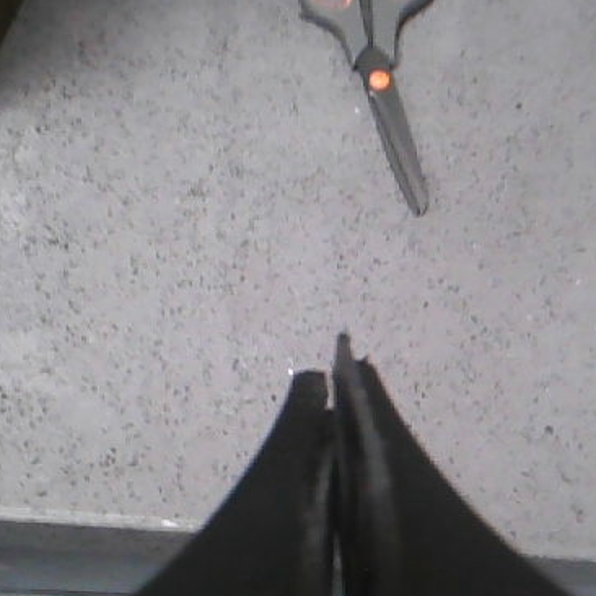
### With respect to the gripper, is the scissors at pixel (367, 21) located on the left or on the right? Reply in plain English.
To bring the tool in line with the scissors at pixel (367, 21), nudge it right.

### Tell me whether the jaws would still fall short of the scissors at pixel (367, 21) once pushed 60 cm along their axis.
No

